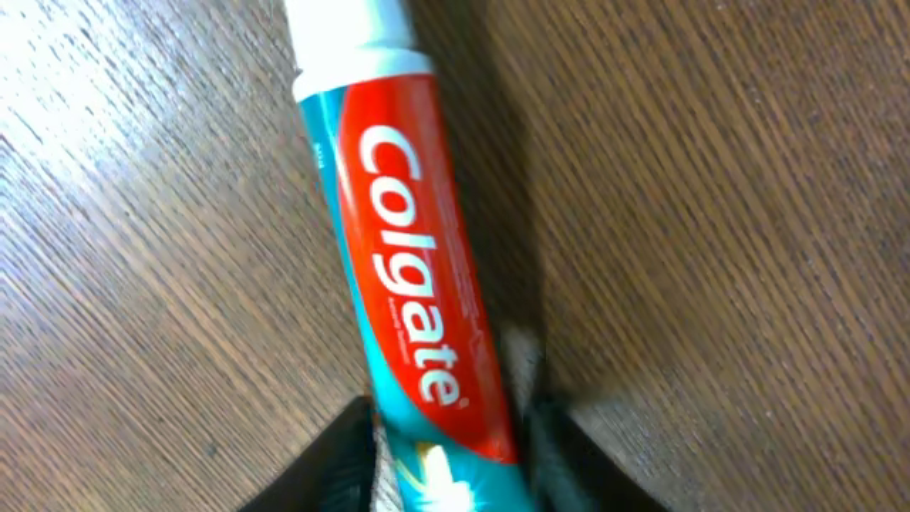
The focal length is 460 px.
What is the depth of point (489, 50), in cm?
8.5
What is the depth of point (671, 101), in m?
0.09
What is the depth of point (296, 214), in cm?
9.4
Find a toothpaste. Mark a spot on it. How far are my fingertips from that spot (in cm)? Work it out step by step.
Where the fingertips would meet: at (451, 420), depth ~ 9.5 cm
Toothpaste: at (364, 84), depth ~ 7.0 cm
Ahead = object depth - fingertip depth = 7.0 - 9.5 = -2.5 cm
Right of the fingertips ~ -1.3 cm
Down from the fingertips ~ -6.0 cm
Distance = sqrt(ahead**2 + right**2 + down**2) = sqrt((-2.5)**2 + (-1.3)**2 + (-6.0)**2) = 6.6 cm
